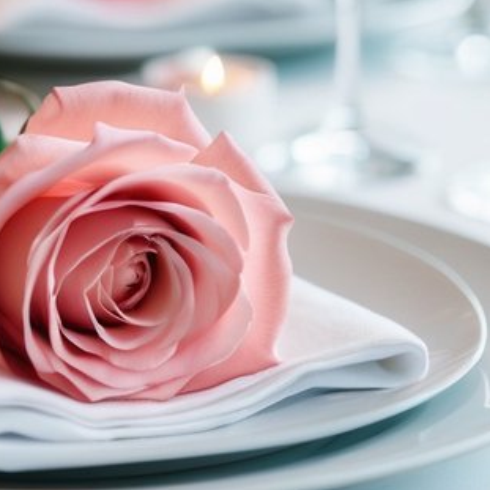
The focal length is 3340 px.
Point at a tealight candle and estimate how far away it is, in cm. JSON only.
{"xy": [221, 90], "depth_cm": 111.8}
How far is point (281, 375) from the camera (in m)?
0.784
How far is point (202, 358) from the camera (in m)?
0.784
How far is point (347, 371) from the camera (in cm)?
79.9
